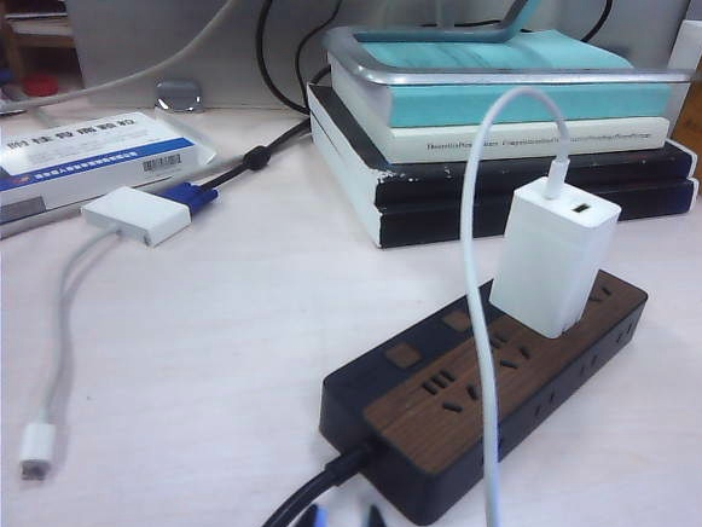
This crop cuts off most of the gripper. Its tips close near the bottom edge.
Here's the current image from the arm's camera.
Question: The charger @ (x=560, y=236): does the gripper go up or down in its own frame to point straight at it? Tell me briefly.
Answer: It's down in the gripper's frame.

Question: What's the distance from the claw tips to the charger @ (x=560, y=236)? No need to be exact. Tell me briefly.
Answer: Roughly 188mm.

